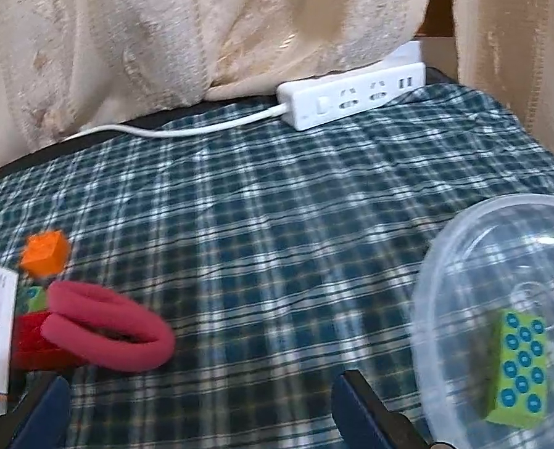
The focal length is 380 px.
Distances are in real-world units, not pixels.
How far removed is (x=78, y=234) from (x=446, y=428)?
0.300m

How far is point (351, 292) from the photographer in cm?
21.7

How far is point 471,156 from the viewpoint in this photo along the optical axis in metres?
0.318

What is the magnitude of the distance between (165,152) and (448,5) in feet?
1.398

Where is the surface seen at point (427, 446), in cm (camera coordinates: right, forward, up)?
(3.8, 7.4, -4.9)

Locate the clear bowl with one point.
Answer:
(448, 270)

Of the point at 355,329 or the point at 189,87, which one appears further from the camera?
the point at 189,87

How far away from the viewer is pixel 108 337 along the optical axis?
18.2 centimetres

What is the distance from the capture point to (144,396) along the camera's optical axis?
6.95 inches

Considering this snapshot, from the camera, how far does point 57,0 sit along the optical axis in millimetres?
323

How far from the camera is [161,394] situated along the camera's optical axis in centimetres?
17.7

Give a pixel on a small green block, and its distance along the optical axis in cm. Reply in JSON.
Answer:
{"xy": [33, 297], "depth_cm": 22.1}

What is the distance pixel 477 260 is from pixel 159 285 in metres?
0.211

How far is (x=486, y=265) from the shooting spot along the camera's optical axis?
223 millimetres

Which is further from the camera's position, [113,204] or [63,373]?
[113,204]

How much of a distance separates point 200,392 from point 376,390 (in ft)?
0.295

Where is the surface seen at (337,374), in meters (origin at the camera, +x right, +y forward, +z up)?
(0.032, 0.180, -0.074)

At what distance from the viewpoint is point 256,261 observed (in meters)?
0.246

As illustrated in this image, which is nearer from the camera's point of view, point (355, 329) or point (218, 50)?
point (355, 329)
